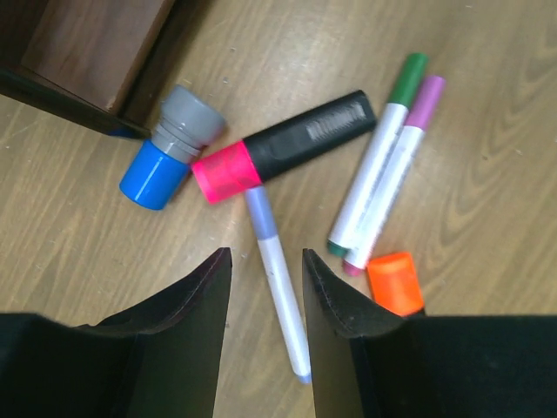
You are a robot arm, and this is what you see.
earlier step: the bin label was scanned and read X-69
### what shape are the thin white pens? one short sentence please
they're long, slim cylinders.

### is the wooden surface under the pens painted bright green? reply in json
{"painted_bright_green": false, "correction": "the surface is brown with a wood grain look"}

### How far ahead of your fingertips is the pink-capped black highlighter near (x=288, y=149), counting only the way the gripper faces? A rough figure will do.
Roughly 7cm.

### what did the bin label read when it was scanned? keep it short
it read X-69

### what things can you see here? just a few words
markers, highlighters, a blue and grey object, a dark box, gripper fingers

